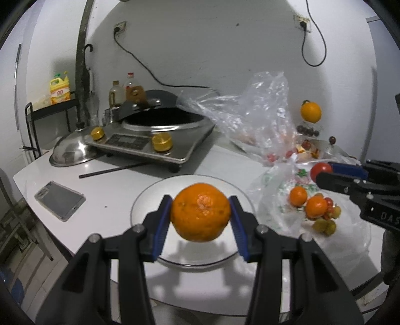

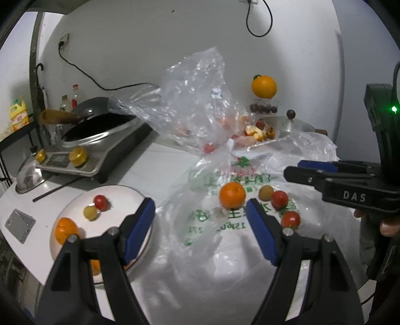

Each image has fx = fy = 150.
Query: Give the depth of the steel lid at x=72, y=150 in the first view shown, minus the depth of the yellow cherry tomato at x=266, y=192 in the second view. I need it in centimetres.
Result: 17.3 centimetres.
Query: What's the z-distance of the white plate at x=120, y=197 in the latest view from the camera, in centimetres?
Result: 22.5 centimetres.
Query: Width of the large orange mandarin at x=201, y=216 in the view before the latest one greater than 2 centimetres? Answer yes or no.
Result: Yes.
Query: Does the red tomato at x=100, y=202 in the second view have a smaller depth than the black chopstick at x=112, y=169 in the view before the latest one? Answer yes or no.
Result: Yes.
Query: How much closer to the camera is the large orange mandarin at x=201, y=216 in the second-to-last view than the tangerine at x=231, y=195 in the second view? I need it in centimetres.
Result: 12.0 centimetres.
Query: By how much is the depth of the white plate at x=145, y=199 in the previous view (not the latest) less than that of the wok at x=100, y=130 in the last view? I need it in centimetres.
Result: 10.5 centimetres.
